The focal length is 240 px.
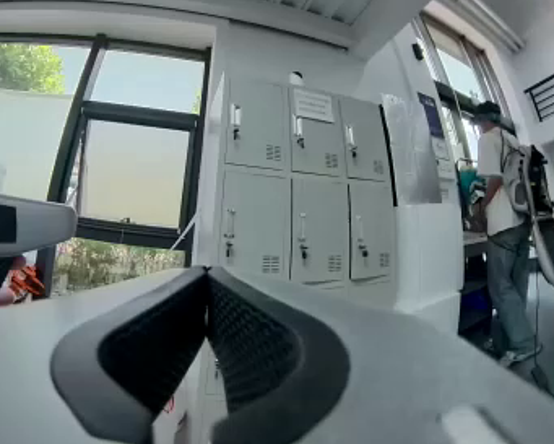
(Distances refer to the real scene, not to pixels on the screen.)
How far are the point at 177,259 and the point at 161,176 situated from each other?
0.585 m

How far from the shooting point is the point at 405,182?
1.350 metres

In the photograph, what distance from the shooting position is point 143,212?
1.544 m

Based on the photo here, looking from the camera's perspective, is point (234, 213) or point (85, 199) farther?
point (85, 199)

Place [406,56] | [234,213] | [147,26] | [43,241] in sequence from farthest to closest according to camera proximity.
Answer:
[406,56], [147,26], [234,213], [43,241]

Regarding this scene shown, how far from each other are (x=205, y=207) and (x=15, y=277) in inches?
44.85

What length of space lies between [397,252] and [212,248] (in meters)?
0.922

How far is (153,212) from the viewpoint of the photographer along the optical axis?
1.570 meters

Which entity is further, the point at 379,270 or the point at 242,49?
the point at 242,49

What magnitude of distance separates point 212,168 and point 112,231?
845 mm

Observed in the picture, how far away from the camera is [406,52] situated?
2255mm

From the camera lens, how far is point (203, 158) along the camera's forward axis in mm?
1421

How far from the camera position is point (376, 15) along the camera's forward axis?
149.7cm

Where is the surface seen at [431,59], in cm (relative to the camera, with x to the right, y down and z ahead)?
(222.6, -196.4, 274.2)

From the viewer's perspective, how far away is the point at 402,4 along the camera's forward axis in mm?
1282

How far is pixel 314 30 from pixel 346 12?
14.59 inches

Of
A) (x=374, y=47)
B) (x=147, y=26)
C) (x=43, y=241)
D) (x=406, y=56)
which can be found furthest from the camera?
(x=406, y=56)

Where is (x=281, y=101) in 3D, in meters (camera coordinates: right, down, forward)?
(0.042, -0.537, 1.042)

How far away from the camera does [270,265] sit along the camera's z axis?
0.980 m

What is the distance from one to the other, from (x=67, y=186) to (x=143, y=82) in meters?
0.986

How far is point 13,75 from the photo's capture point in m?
0.990

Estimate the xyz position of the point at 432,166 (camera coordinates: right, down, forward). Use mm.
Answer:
(991, -288, 1485)

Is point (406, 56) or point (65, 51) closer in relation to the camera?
point (65, 51)
